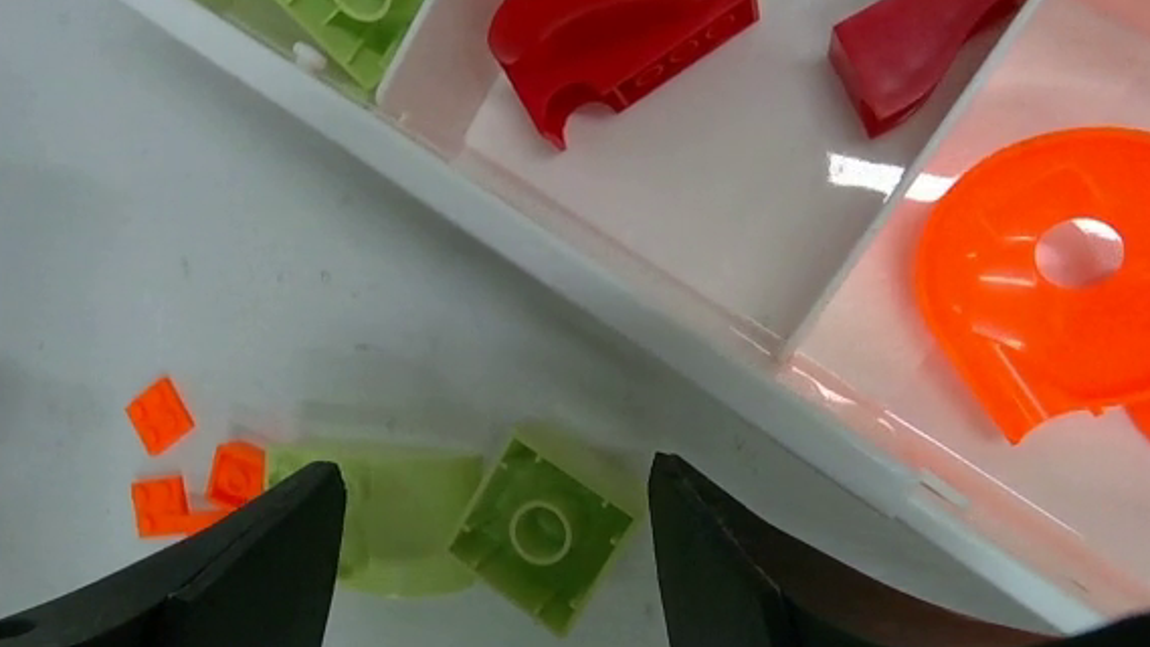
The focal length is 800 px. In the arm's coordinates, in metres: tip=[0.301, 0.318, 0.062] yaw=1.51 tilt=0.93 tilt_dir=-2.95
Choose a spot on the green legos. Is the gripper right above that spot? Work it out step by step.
Green legos: pixel (542, 532)
Where the gripper would land: (522, 466)
Offset right in the picture ≈ 0.003 m
Offset up in the picture ≈ -0.014 m
Picture right, in the arm's axes = (cos(yaw), sin(yaw)) = (cos(1.51), sin(1.51)) = (0.061, 0.998)
Picture up, in the arm's axes = (-sin(yaw), cos(yaw)) = (-0.998, 0.061)
Move = offset right * picture right + offset up * picture up = 0.003 * (0.061, 0.998) + (-0.014) * (-0.998, 0.061) = (0.014, 0.002) m
Goal = tip + move = (0.301, 0.318) + (0.014, 0.002) = (0.315, 0.320) m
Length of the move = sqrt(0.014^2 + 0.002^2) = 0.014 m
Lined up (within 0.02 m)? 0.014 < 0.02, so yes
